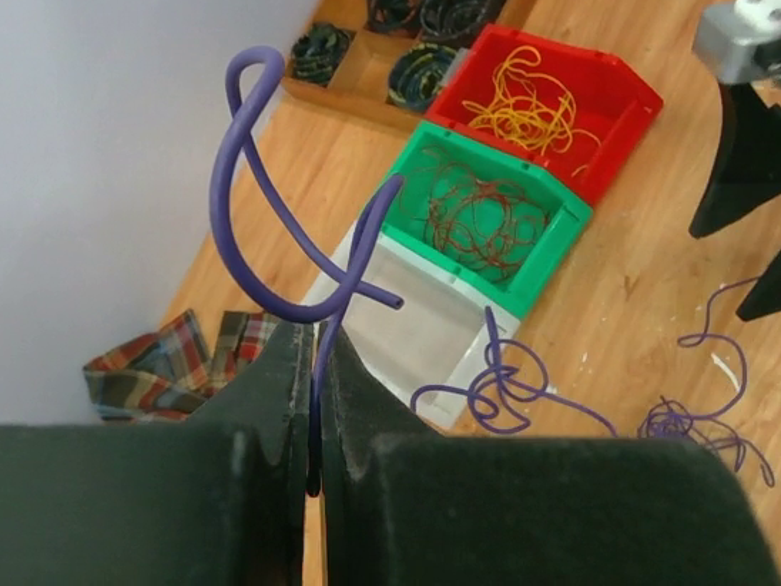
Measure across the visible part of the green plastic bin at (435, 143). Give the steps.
Actual size ≈ 18.3 cm
Edge pixels: (398, 159), (559, 262)
Size in the image = √((559 - 398)² + (262 - 159)²) = 191 px
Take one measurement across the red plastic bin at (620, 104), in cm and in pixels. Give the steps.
Actual size ≈ 18.2 cm
Edge pixels: (466, 58), (634, 147)
Size in the image = √((634 - 466)² + (147 - 58)²) = 190 px
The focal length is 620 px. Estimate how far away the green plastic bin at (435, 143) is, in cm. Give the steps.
Depth = focal length × actual size / size in the image = 620 × 18.3 / 191 = 59.4 cm
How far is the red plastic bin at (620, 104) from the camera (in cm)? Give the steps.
Depth = focal length × actual size / size in the image = 620 × 18.2 / 190 = 59.4 cm
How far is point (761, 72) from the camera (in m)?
0.283
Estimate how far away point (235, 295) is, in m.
0.770
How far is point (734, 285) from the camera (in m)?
0.509
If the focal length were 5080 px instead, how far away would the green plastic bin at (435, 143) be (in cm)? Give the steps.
Depth = focal length × actual size / size in the image = 5080 × 18.3 / 191 = 486.7 cm
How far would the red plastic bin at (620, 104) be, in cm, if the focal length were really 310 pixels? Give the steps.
Depth = focal length × actual size / size in the image = 310 × 18.2 / 190 = 29.7 cm
